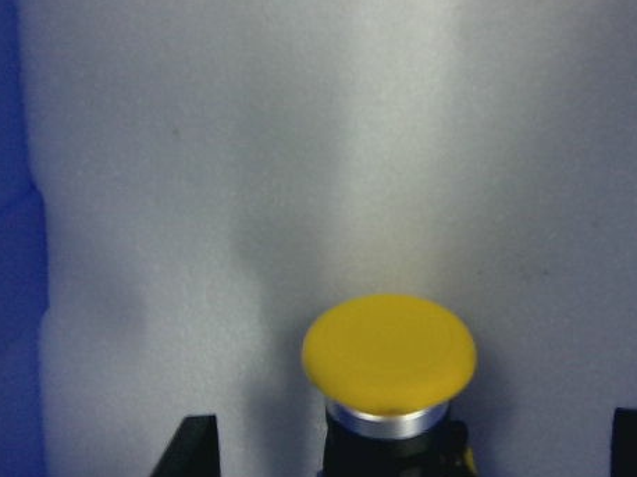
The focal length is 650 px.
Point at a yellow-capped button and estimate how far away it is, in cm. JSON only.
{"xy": [387, 355], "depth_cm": 14.3}
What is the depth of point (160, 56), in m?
0.145
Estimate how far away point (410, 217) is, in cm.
15.9
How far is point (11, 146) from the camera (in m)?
0.144
